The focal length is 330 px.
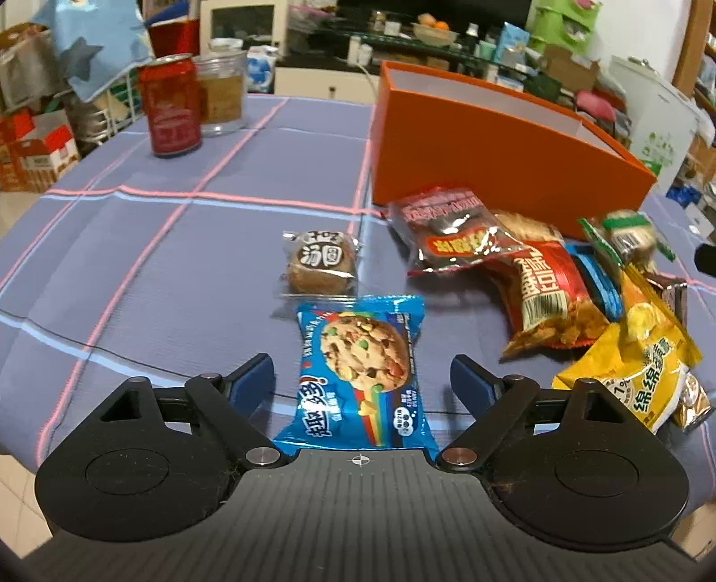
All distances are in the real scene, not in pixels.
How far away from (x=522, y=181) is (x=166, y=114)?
35.7cm

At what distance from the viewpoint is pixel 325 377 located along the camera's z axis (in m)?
0.14

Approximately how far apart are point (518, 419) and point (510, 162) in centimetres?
22.7

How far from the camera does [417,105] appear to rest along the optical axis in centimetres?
21.5

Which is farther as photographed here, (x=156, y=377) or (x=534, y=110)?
(x=534, y=110)

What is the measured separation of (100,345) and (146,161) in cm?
25.2

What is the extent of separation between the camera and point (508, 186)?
0.844ft

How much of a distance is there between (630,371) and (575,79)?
1.87 meters

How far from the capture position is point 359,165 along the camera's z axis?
0.33m

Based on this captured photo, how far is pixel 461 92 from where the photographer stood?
0.35m

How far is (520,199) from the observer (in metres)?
0.27

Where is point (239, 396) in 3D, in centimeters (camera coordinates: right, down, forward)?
(-4.5, 4.1, 10.8)

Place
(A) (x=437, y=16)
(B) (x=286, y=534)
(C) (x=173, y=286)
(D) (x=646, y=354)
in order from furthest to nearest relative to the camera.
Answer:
(A) (x=437, y=16), (C) (x=173, y=286), (D) (x=646, y=354), (B) (x=286, y=534)

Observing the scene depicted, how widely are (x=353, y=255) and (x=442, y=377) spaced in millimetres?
86

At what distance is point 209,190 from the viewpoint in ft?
0.90

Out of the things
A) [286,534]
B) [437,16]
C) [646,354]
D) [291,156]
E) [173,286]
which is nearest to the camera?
[286,534]

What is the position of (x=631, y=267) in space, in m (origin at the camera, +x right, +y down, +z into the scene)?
(0.175, -0.008, 0.168)

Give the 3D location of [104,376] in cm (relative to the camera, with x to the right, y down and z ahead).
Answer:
(-14.8, 5.5, 14.0)

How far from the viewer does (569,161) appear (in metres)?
0.23

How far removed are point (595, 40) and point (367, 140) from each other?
2270 mm

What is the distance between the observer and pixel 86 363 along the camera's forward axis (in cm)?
14.2

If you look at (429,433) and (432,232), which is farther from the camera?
(432,232)

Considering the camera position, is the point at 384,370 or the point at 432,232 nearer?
the point at 384,370
